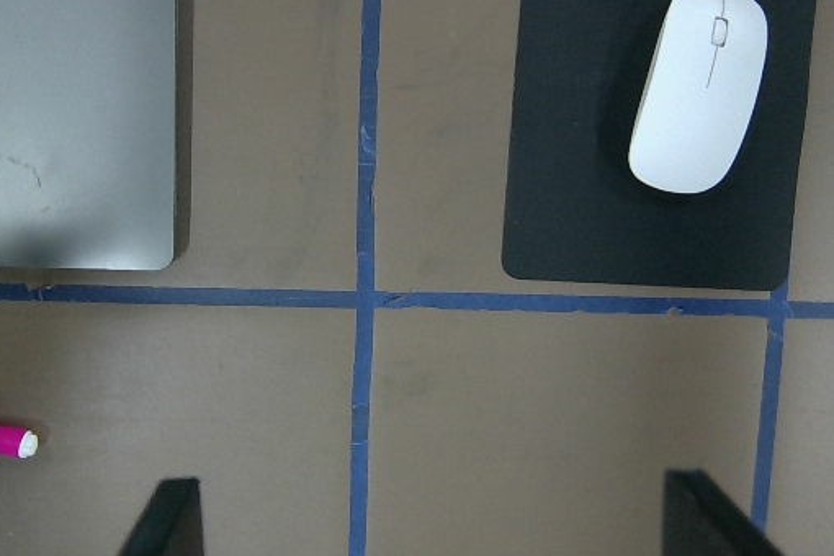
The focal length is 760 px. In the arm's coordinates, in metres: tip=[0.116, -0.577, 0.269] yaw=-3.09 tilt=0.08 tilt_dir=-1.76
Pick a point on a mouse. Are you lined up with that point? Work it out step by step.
Mouse: pixel (712, 49)
Where the gripper would land: (385, 301)
Error right in the picture ~ 0.174 m
Error up in the picture ~ 0.134 m
Picture right, in the arm's axes = (cos(yaw), sin(yaw)) = (cos(-3.09), sin(-3.09)) = (-0.999, -0.052)
Picture up, in the arm's axes = (-sin(yaw), cos(yaw)) = (0.052, -0.999)
Move = error right * picture right + error up * picture up = 0.174 * (-0.999, -0.052) + 0.134 * (0.052, -0.999) = (-0.167, -0.143) m
New position = tip + move = (0.116, -0.577) + (-0.167, -0.143) = (-0.051, -0.720) m
Distance to move = sqrt((-0.167)**2 + (-0.143)**2) = 0.220 m
Lined up (within 0.02 m)? 0.220 >= 0.02, so no
